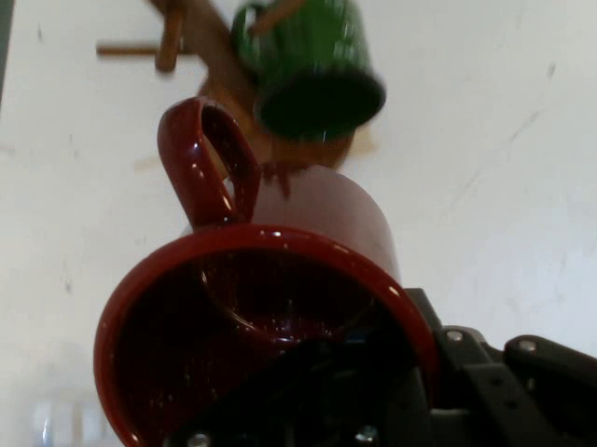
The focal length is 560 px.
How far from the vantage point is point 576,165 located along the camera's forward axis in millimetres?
426

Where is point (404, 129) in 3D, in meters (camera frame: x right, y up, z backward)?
(0.087, 0.077, -0.469)

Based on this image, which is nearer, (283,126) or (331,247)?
(331,247)

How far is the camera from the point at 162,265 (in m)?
0.133

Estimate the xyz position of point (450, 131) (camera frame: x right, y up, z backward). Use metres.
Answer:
(0.122, 0.074, -0.458)

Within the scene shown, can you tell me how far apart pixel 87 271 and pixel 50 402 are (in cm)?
11.8

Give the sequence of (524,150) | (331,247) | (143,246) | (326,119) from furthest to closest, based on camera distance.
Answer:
(143,246) > (524,150) > (326,119) > (331,247)

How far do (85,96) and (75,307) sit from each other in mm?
209

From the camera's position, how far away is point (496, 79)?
45.7 cm

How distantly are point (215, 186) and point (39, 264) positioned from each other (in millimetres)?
456

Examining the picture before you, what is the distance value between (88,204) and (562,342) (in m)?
0.421

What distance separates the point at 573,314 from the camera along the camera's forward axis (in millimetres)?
406

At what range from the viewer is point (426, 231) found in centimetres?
44.6

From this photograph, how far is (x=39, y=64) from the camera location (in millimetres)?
589

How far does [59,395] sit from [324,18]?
0.389 metres

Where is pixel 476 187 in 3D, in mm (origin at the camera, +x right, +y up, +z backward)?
(138, 28, -443)

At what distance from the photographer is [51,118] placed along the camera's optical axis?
56.9 centimetres

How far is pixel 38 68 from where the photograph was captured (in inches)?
23.15

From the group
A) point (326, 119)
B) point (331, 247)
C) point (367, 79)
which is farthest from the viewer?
point (326, 119)

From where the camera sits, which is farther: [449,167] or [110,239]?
[110,239]

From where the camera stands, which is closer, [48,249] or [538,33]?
[538,33]

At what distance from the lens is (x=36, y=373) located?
509mm

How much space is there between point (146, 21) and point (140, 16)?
1.1 centimetres
